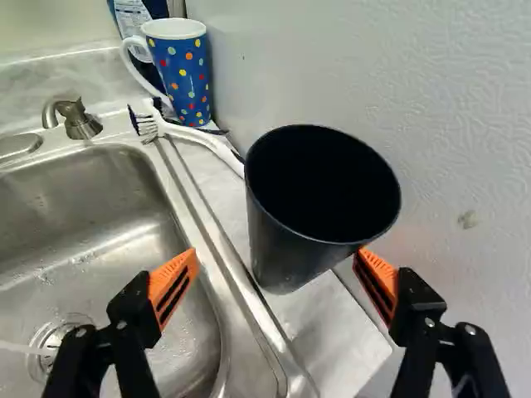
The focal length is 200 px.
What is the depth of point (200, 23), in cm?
29.0
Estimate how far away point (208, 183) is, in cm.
30.4
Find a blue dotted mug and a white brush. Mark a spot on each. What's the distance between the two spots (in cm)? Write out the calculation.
Blue dotted mug: at (183, 79), depth: about 30.0 cm
White brush: at (198, 137), depth: about 33.2 cm
Offset in the image plane: about 7.9 cm
Depth offset = 33.2 - 30.0 = 3.2 cm
Total distance = sqrt(offset in the image plane^2 + depth offset^2) = sqrt(7.9^2 + 3.2^2) = 8.5 cm
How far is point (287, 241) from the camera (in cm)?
9.6
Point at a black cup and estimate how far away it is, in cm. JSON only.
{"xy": [287, 254], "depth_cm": 10.8}
